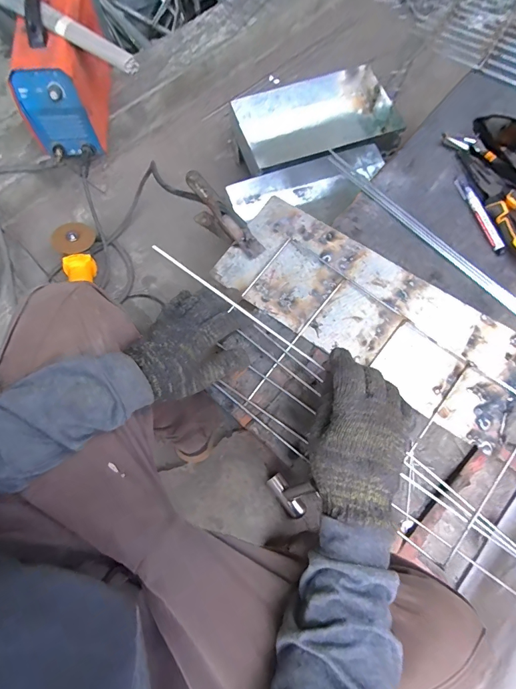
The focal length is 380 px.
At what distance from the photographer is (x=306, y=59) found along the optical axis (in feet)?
4.18

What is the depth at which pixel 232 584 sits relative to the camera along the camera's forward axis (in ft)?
1.19

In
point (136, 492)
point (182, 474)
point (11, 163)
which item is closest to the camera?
point (136, 492)

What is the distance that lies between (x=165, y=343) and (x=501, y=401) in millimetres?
412

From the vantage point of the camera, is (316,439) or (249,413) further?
(249,413)

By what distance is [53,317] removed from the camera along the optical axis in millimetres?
432

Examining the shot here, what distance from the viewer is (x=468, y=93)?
0.63 metres

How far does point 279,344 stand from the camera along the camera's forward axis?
0.49 m

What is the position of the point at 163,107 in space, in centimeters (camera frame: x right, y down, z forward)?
(-27.1, -67.2, 112.6)

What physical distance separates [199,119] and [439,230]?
892 millimetres

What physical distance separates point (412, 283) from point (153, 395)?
36.8 centimetres

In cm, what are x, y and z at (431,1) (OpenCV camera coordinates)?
(55.0, -108.0, 129.5)

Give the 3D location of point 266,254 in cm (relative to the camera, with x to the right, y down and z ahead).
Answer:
(1.1, -12.3, 54.0)

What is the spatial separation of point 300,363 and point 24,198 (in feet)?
3.15

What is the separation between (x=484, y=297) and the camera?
1.711ft

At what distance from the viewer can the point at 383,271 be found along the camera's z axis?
529mm

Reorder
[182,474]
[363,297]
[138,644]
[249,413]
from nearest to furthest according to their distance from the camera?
[138,644], [249,413], [363,297], [182,474]

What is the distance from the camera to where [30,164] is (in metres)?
0.96

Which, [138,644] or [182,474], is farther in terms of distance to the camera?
[182,474]

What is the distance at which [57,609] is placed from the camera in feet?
0.98

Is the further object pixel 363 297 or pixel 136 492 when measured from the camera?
pixel 363 297

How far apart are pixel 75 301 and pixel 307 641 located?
40.5 centimetres

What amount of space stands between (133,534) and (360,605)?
0.23m
